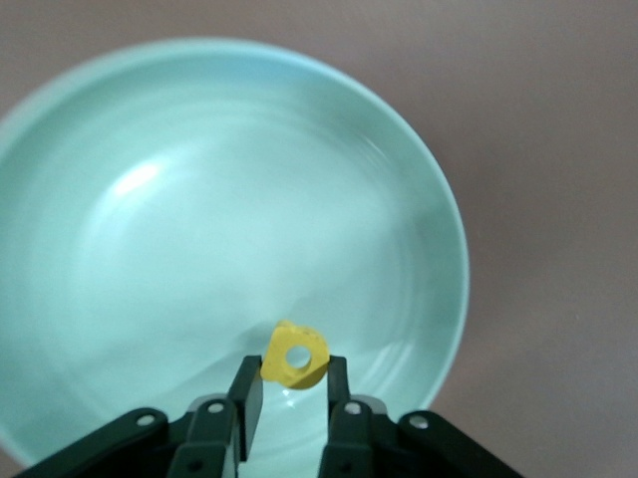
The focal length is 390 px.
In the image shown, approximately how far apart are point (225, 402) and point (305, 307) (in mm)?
69

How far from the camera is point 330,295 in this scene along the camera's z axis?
7.22 inches

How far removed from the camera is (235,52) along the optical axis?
5.24 inches

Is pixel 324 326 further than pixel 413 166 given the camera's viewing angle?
Yes

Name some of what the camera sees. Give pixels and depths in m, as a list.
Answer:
- green plate [200, 220]: 0.165 m

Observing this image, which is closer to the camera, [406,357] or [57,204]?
[57,204]

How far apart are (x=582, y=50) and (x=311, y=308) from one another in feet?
0.597

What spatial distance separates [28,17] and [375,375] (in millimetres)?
208

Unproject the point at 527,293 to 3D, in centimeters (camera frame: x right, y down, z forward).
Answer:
(11.3, 2.9, 21.0)

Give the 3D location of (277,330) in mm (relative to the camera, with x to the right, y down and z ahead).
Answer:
(-17, 34, 148)

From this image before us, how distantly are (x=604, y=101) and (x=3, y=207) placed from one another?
270 mm

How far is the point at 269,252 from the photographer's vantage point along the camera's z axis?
0.174 meters

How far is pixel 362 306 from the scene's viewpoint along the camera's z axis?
187 millimetres

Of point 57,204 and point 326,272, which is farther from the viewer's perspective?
point 326,272

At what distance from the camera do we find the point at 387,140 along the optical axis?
0.156m

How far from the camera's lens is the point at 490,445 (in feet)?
0.745

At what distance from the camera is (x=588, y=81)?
0.191 meters

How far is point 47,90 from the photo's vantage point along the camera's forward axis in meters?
0.148
